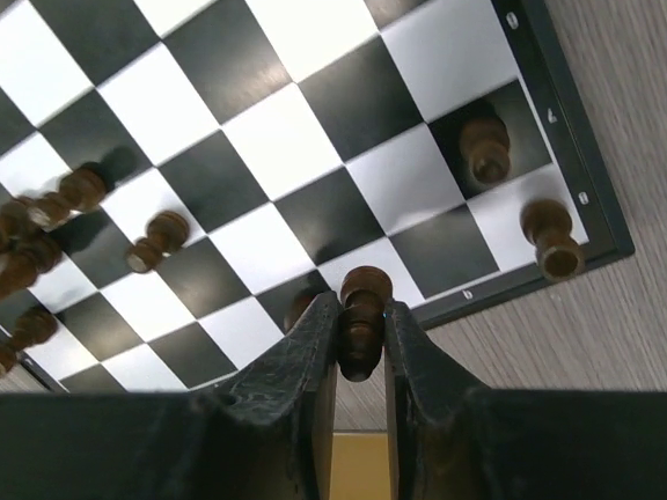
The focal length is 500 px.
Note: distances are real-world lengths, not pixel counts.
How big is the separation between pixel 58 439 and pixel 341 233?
0.158 metres

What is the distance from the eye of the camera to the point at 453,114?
0.160 metres

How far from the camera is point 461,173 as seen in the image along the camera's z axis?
6.65 inches

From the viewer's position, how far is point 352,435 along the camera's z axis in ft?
0.865

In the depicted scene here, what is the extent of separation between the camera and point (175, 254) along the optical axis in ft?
0.683

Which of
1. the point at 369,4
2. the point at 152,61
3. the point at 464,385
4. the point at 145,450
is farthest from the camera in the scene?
the point at 152,61

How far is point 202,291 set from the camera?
0.215m

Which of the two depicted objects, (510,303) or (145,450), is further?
(510,303)

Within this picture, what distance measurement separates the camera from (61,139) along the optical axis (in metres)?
0.191

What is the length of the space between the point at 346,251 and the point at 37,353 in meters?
0.169

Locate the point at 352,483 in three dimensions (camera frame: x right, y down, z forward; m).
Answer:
(0.009, 0.112, 0.239)

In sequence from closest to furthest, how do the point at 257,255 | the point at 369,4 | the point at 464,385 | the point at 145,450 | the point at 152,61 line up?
the point at 145,450 < the point at 464,385 < the point at 369,4 < the point at 152,61 < the point at 257,255

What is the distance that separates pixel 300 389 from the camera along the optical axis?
8.0cm

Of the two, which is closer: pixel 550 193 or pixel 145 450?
pixel 145 450

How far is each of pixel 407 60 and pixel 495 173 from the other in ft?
0.149

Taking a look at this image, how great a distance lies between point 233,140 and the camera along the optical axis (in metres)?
0.179

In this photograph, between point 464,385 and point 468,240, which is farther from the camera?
point 468,240

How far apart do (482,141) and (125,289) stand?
0.162 meters

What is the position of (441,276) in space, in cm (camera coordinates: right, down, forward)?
(4.2, 1.0, 19.0)

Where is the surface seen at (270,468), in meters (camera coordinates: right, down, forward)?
(-0.006, 0.023, 0.052)

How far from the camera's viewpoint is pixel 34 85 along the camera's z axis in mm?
182

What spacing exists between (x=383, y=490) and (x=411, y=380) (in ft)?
0.571

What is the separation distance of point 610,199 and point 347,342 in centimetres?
10.5
